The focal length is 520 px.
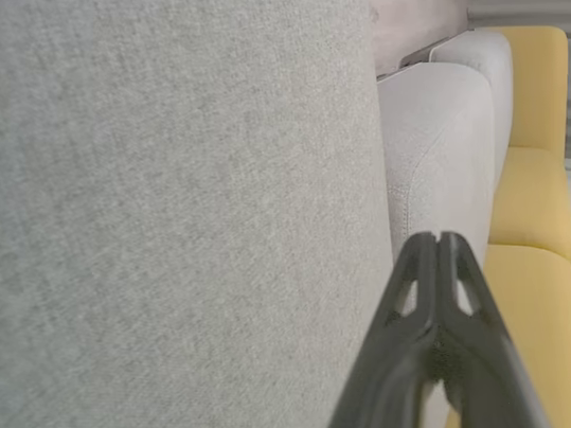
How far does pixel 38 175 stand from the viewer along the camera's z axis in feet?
0.435

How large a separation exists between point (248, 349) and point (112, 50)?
0.377 feet

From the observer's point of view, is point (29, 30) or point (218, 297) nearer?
point (29, 30)

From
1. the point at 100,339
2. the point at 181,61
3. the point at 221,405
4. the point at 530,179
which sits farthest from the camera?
the point at 530,179

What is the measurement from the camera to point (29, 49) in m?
0.129

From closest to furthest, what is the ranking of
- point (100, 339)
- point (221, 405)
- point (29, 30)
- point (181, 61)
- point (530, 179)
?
point (29, 30) < point (100, 339) < point (181, 61) < point (221, 405) < point (530, 179)

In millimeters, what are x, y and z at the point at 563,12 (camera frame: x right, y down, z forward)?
(1719, -1297, 2937)

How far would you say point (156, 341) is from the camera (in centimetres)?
16.6

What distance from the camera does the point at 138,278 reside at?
0.159 meters

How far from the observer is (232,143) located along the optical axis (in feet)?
0.639

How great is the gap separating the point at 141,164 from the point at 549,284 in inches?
57.81

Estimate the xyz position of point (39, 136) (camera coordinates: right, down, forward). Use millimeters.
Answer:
(-53, -17, 132)

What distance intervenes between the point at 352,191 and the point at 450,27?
2.652 metres

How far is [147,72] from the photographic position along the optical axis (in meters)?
0.159

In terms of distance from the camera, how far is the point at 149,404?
0.164 m

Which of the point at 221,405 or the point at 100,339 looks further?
the point at 221,405

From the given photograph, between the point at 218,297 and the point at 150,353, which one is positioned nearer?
the point at 150,353

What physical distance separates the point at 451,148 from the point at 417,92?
0.245 meters

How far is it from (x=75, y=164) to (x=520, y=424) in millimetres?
118

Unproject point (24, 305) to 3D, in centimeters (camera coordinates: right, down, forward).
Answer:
(-5.5, 2.0, 13.1)

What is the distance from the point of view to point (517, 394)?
0.204ft

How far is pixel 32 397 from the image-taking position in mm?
134

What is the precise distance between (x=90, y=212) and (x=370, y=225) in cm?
22.6
